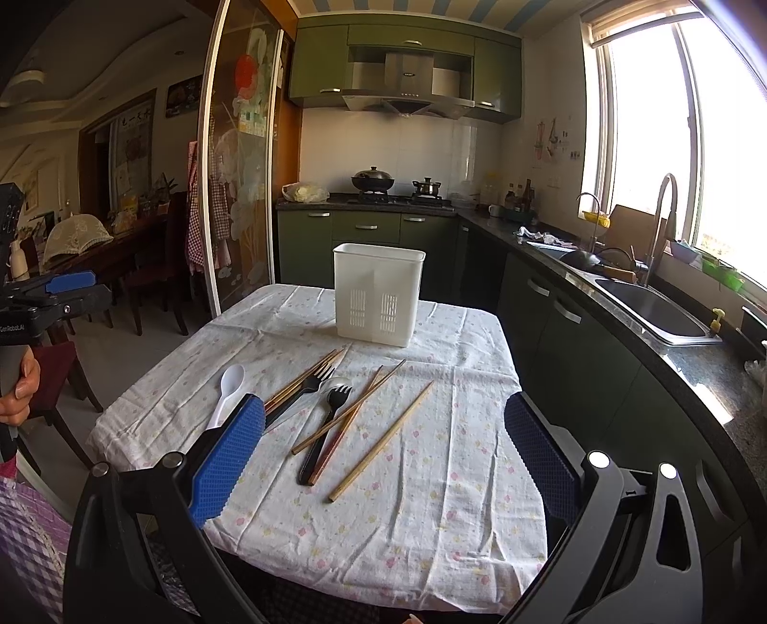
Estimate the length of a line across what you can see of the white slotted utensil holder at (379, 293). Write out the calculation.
True size: about 14.0 cm
Edges: (334, 288), (418, 300)
Apparent size = sqrt((418 - 334)^2 + (300 - 288)^2) = 85 px
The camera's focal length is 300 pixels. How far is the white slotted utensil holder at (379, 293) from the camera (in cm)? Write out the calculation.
Depth = focal length * true size / apparent size = 300 * 14.0 / 85 = 49.4 cm
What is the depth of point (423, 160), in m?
2.210
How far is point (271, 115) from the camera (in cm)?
150.7
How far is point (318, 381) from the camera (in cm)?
40.6
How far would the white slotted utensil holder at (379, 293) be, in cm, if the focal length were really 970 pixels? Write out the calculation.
Depth = focal length * true size / apparent size = 970 * 14.0 / 85 = 159.8 cm
